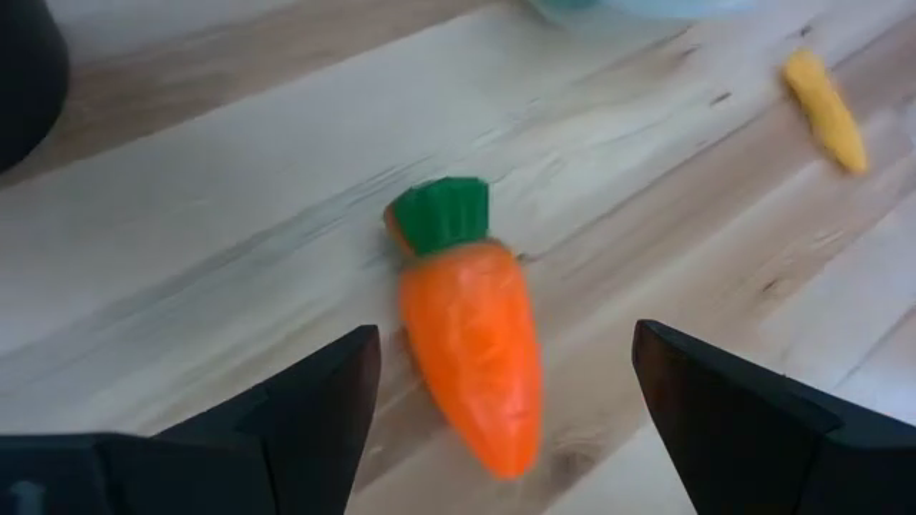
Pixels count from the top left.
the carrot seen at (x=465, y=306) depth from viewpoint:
13 cm
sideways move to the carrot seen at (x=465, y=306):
1 cm to the left
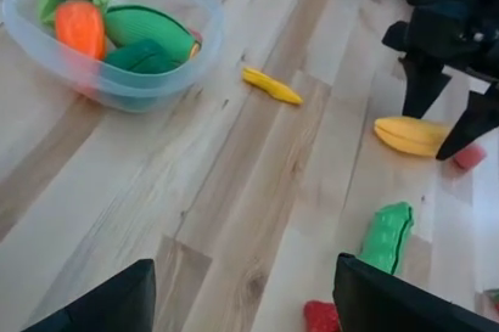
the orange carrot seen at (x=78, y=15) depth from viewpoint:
31 cm
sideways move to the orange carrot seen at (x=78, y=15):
11 cm to the left
